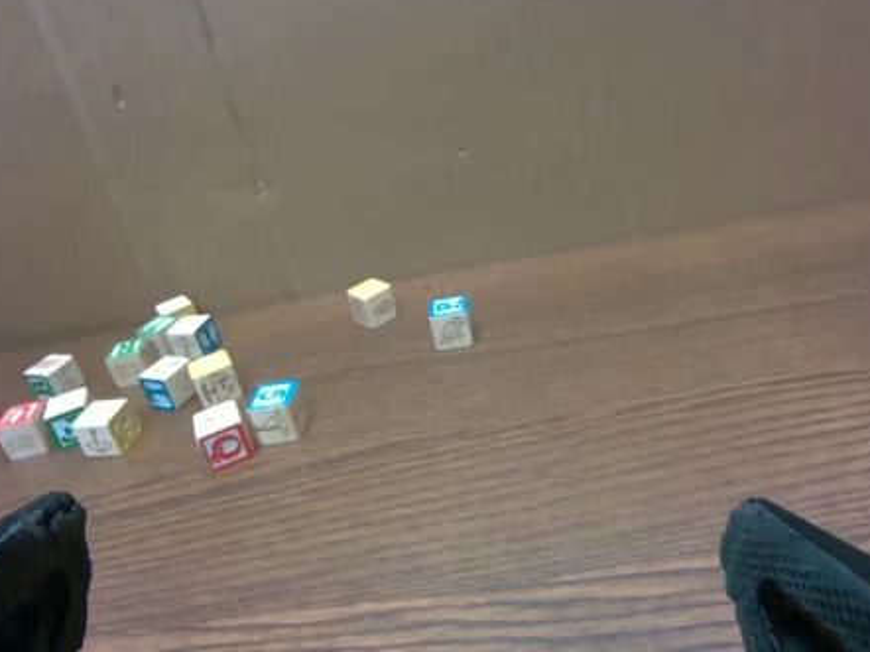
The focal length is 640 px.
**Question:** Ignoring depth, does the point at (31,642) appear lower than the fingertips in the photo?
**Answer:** yes

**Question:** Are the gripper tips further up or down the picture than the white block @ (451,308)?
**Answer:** down

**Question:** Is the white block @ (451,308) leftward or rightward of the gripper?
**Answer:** right

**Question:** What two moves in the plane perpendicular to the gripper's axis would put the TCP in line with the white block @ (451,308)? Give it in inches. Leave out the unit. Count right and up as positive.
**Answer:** (0.8, -5.4)

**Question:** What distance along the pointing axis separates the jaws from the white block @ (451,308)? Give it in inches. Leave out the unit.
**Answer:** 14.3

